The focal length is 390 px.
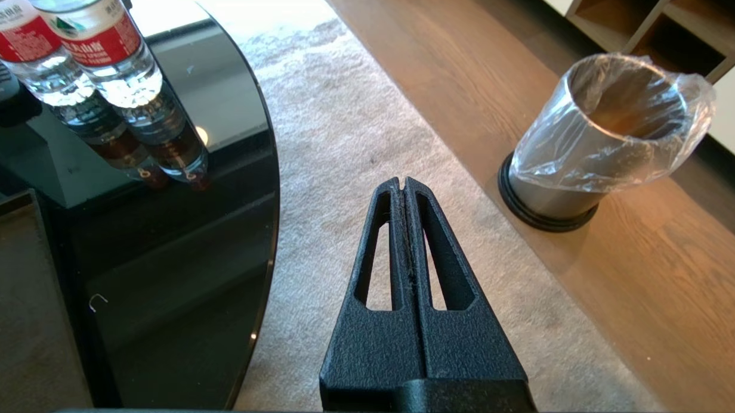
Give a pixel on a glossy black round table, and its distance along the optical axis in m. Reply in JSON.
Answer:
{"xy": [184, 248], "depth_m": 0.346}

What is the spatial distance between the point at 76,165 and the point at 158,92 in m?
0.11

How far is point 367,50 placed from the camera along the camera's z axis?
3.633ft

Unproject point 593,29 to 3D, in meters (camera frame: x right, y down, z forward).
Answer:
(0.578, -0.454, 0.997)

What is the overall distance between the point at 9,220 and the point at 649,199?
1.13 metres

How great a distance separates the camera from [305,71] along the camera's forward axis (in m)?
1.06

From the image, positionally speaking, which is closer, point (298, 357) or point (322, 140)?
point (298, 357)

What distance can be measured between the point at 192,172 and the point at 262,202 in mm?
81

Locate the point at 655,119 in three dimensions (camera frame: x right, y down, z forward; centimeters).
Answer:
(49.8, -15.1, 67.0)

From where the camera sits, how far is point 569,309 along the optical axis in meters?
0.77

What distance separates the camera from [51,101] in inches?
15.72

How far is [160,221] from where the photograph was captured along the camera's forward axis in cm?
35.9

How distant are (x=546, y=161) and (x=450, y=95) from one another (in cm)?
44.4

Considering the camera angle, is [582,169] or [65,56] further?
[582,169]

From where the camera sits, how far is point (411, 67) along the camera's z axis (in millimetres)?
1090

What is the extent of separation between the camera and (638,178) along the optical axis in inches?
23.92

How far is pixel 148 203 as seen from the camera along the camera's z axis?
1.205 feet

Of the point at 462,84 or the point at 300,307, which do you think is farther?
the point at 462,84
